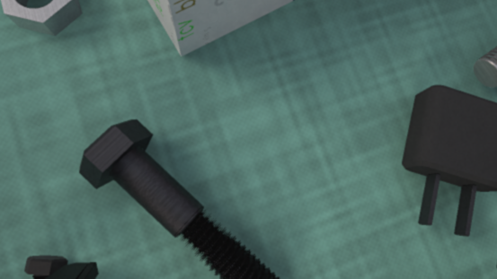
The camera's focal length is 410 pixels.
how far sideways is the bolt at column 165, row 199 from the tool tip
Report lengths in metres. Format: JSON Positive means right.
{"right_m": -0.036}
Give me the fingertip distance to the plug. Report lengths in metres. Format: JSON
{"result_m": 0.062}
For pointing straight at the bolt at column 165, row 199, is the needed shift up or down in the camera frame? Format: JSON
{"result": "up"}
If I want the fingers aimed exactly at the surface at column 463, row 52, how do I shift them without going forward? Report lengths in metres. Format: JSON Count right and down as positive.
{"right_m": 0.064, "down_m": -0.049}
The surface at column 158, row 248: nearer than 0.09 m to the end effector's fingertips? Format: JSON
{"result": true}
